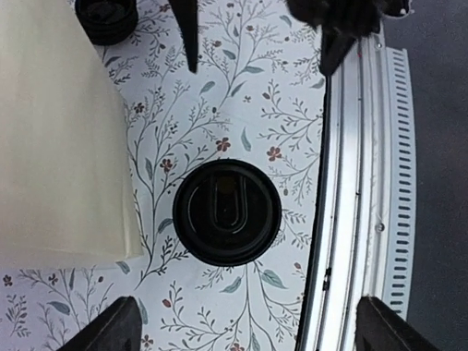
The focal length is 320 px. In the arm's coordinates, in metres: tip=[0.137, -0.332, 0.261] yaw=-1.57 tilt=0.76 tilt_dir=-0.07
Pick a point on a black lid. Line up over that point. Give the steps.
Black lid: pixel (227, 206)
Spot straight below the gripper: (234, 273)
Error right in the image ≈ -0.007 m
Error up in the image ≈ 0.059 m
Image right, in the arm's axes = (cos(yaw), sin(yaw)) = (cos(-1.57), sin(-1.57)) = (0.001, -1.000)
Image up, in the arm's axes = (-sin(yaw), cos(yaw)) = (1.000, 0.001)
Move = error right × image right + error up × image up = -0.007 × (0.001, -1.000) + 0.059 × (1.000, 0.001) = (0.059, 0.007) m
Goal = tip + move = (0.137, -0.332) + (0.059, 0.007) = (0.196, -0.325) m
Length of the move = √(0.059² + 0.007²) = 0.059 m
Already lined up (within 0.02 m)? 0.059 ≥ 0.02, so no
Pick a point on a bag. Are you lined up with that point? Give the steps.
Bag: pixel (44, 198)
Spot straight below the gripper: (234, 273)
Error right in the image ≈ -0.111 m
Error up in the image ≈ 0.045 m
Image right, in the arm's axes = (cos(yaw), sin(yaw)) = (cos(-1.57), sin(-1.57)) = (0.001, -1.000)
Image up, in the arm's axes = (-sin(yaw), cos(yaw)) = (1.000, 0.001)
Move = error right × image right + error up × image up = -0.111 × (0.001, -1.000) + 0.045 × (1.000, 0.001) = (0.045, 0.111) m
Goal = tip + move = (0.137, -0.332) + (0.045, 0.111) = (0.182, -0.221) m
Length of the move = √(0.045² + 0.111²) = 0.120 m
Lined up (within 0.02 m)? 0.120 ≥ 0.02, so no
